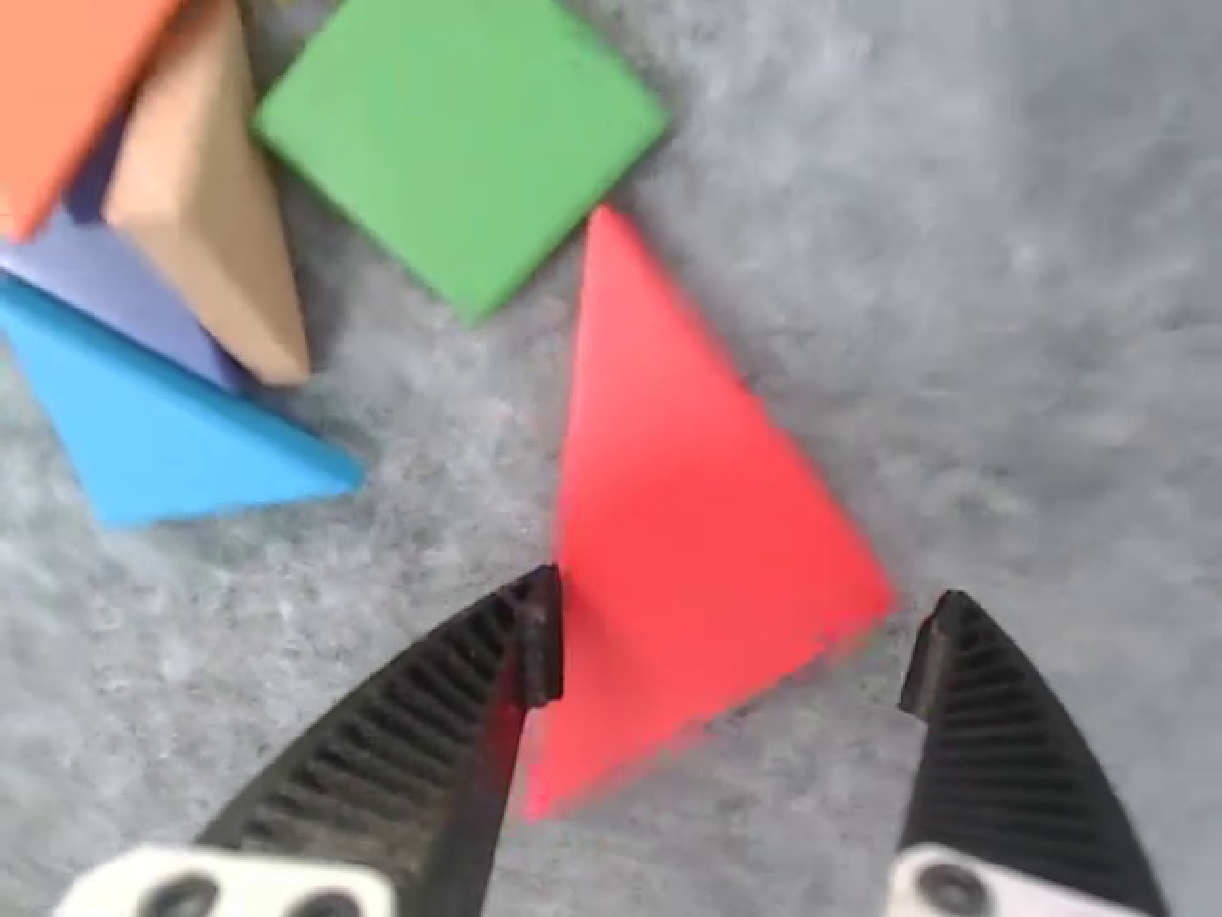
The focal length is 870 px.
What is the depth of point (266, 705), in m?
0.138
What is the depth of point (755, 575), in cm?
12.9
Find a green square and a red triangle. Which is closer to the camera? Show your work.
Green square: at (464, 125), depth: about 10.3 cm
Red triangle: at (715, 568), depth: about 12.8 cm
Compare the depths: 10.3 < 12.8
Answer: green square
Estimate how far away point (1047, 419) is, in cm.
12.6
